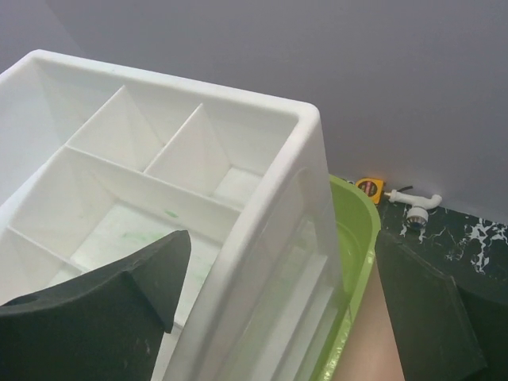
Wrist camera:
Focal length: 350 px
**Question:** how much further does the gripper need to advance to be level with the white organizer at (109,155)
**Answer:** The gripper's remaining advance to be level with the white organizer at (109,155) is 8.6 centimetres.

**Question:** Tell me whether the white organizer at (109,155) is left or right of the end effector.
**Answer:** Relative to the gripper, the white organizer at (109,155) is on the left.

